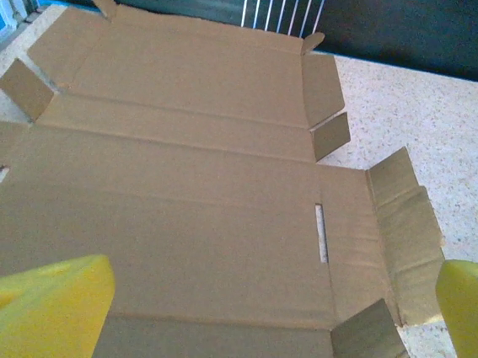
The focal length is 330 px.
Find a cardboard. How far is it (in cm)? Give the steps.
Position in the image: (169, 163)
Edges: (8, 173), (413, 174)
Size in pixels = sqrt((413 - 8)^2 + (174 - 173)^2) = 405 px
True size: about 35.5 cm
Depth = focal length * true size / size in pixels = 330 * 35.5 / 405 = 28.9 cm
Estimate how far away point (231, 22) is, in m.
0.50
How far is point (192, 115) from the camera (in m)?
0.36
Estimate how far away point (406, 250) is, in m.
0.29
